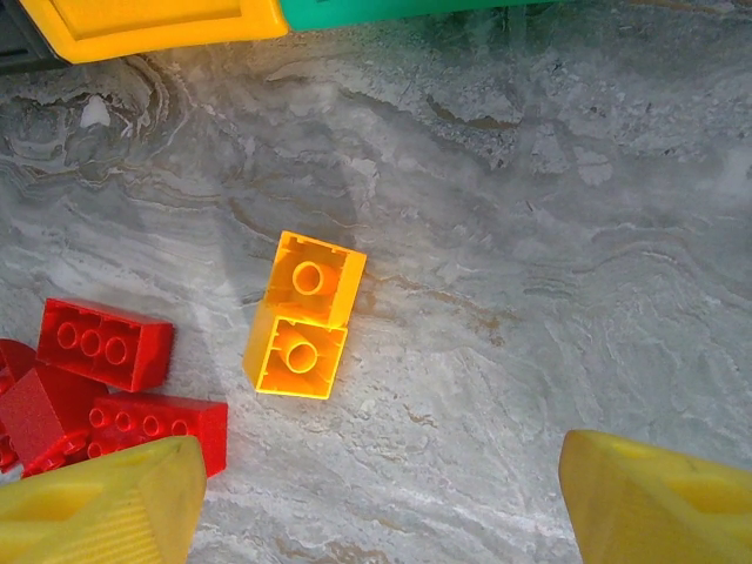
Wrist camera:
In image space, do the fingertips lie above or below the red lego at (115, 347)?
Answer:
In the frame, the fingertips are below the red lego at (115, 347).
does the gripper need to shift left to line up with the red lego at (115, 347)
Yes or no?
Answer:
Yes
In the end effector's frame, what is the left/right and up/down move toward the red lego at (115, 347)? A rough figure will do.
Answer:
You'd move 12 centimetres left and 5 centimetres down.
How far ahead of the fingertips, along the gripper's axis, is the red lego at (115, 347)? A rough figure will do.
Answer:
11 centimetres ahead.
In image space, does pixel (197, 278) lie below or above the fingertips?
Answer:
In the frame, pixel (197, 278) is above the fingertips.
